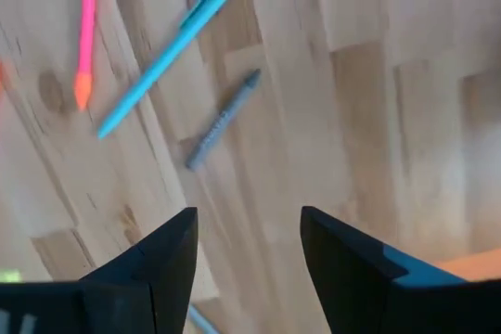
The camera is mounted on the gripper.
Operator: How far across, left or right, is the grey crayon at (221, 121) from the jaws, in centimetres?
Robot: left 1.3 centimetres
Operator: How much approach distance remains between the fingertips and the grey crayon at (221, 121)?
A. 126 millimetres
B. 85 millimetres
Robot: A
